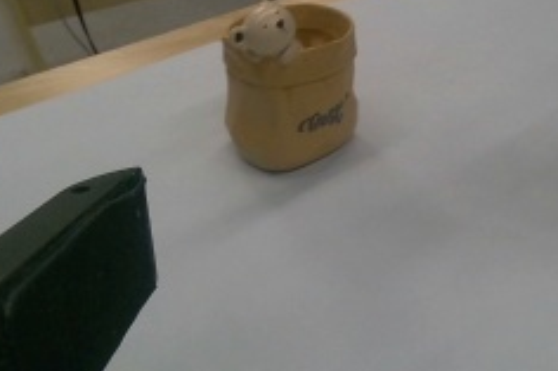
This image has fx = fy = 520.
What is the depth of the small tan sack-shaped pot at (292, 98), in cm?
30.2
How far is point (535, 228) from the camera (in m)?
0.277
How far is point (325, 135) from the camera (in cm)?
31.1
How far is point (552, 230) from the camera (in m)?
0.275
